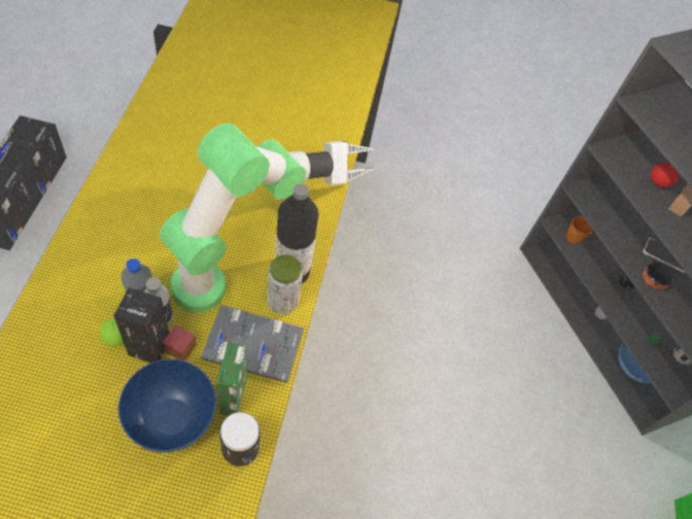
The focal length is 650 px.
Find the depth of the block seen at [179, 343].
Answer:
Approximately 1.38 m
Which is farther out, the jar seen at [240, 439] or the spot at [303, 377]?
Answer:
The spot at [303, 377]
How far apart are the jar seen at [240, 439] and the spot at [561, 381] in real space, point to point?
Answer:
Approximately 1.54 m
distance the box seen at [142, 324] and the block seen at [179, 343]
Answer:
Approximately 0.15 m
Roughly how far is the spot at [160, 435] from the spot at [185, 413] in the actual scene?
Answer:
Approximately 0.07 m
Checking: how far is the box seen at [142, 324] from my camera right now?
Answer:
Approximately 1.24 m
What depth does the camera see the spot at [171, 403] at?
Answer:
Approximately 1.36 m
